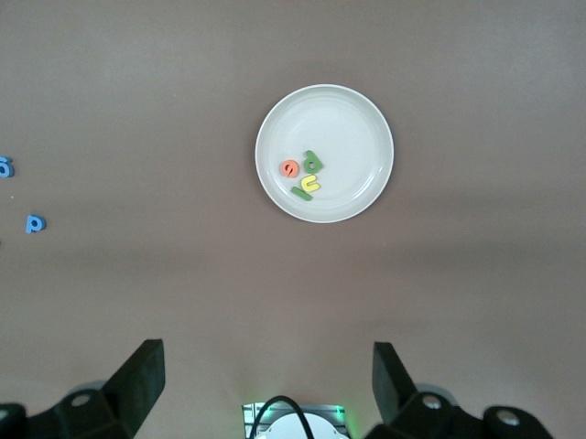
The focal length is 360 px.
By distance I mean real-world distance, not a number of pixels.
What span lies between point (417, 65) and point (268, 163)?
0.817ft

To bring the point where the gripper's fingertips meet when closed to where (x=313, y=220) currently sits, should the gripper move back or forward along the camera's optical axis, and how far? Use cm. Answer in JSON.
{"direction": "forward", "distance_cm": 37.7}

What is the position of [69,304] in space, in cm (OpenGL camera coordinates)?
(-40.9, -15.1, -63.5)

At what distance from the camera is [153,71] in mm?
509

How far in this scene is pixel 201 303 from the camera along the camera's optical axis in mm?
619

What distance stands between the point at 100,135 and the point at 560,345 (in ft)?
2.738

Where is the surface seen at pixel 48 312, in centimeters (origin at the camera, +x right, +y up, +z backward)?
(-45.1, -16.8, -64.2)

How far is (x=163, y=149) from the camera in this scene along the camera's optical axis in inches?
21.35

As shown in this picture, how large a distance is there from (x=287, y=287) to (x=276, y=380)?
0.198 meters

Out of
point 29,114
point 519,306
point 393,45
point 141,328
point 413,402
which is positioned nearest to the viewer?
point 413,402

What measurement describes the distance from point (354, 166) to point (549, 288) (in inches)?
15.04

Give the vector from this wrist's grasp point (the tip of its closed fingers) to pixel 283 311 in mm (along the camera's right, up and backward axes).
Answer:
(-10, -97, -451)

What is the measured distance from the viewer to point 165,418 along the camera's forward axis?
70.3cm

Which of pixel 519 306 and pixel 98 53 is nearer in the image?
pixel 98 53

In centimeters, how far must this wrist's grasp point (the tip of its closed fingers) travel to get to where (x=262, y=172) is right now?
38.4

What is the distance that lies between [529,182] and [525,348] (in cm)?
29.7

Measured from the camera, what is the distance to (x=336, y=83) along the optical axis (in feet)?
1.644

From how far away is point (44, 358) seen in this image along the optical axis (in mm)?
674

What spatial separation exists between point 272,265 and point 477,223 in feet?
1.089

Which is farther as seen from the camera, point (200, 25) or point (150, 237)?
point (150, 237)

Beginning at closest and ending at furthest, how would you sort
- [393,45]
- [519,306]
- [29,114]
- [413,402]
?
[413,402], [393,45], [29,114], [519,306]

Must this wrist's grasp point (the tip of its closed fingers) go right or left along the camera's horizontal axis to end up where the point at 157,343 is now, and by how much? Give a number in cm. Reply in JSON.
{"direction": "left", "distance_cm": 4.5}

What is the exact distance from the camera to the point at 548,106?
19.46 inches

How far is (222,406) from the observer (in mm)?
686

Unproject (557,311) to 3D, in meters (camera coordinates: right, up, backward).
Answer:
(0.437, -0.151, -0.586)

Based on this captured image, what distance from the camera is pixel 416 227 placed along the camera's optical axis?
1.824 ft

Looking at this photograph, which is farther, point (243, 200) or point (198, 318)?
point (198, 318)
